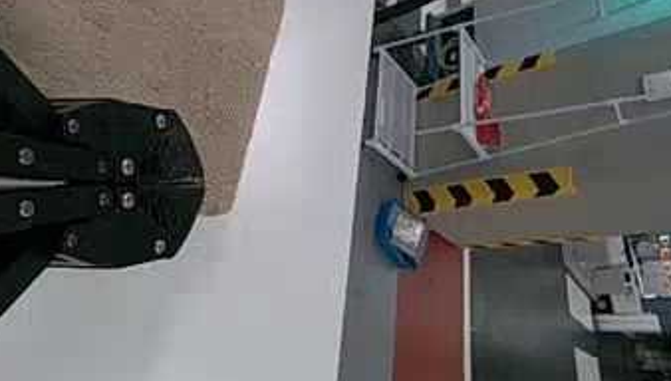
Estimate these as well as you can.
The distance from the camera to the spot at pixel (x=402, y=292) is 2.1 meters.
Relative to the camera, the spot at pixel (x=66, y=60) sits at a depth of 0.2 meters.
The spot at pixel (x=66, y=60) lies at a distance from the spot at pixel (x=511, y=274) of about 3.9 meters.
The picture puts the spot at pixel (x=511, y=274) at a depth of 3.7 meters.
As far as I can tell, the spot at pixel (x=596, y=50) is 1.9 meters from the camera.
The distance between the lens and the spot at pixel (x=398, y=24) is 2.4 meters.
